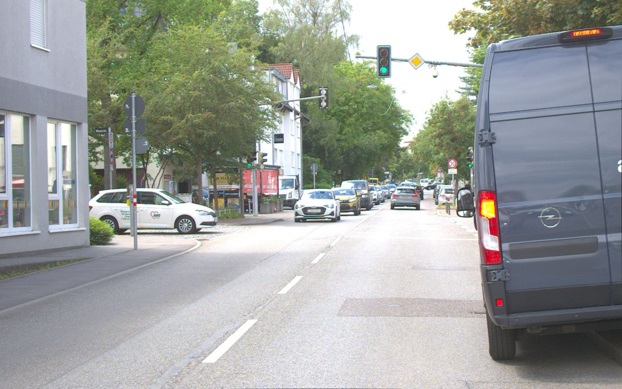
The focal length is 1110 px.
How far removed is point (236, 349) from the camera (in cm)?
1066

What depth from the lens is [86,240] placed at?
27.2 metres

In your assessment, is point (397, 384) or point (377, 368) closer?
point (397, 384)

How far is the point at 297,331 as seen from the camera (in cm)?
1191

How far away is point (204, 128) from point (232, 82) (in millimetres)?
2130

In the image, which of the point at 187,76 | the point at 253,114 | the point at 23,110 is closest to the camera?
the point at 23,110

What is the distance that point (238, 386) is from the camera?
340 inches

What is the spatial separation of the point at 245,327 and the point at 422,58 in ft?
80.7

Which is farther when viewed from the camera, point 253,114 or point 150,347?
point 253,114

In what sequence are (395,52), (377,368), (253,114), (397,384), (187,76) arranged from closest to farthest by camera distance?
(397,384)
(377,368)
(395,52)
(253,114)
(187,76)

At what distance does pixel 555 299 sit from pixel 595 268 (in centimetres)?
40

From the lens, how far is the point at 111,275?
66.4ft

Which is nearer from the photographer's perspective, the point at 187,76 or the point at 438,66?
the point at 438,66

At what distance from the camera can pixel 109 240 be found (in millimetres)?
28708

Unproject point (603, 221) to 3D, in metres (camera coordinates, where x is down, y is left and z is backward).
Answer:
(0.24, -2.31, -8.69)

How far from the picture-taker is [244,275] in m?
19.9

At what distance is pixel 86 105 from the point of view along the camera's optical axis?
27.5 m

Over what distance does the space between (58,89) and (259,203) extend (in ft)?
114

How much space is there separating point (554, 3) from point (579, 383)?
1111 cm

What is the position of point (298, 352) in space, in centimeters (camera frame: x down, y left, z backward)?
(152, 10, -1048)

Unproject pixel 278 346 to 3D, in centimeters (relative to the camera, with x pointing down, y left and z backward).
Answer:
(153, 30, -1095)

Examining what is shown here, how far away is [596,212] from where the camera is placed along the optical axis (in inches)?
341

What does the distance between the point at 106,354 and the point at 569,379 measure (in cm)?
441
